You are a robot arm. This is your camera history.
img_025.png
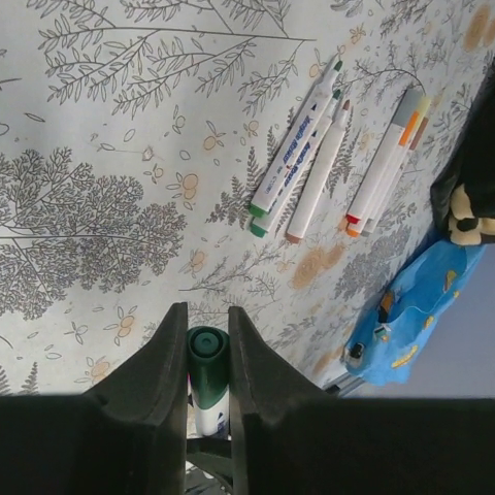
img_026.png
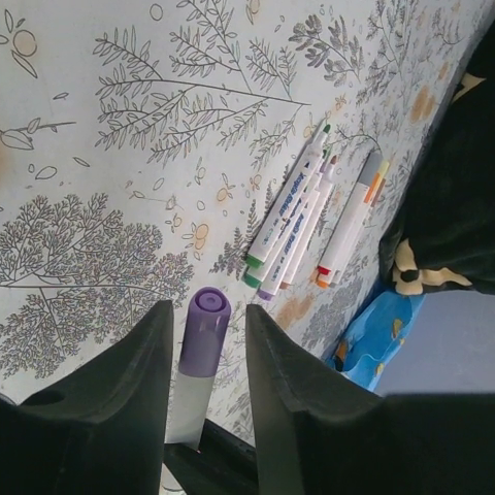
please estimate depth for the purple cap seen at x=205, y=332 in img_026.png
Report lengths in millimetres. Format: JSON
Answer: {"estimate_mm": 133}
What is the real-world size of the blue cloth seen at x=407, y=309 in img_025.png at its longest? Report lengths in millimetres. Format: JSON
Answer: {"estimate_mm": 232}
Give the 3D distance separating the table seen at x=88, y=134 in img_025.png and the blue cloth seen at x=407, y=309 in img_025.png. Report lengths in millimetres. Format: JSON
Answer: {"estimate_mm": 519}
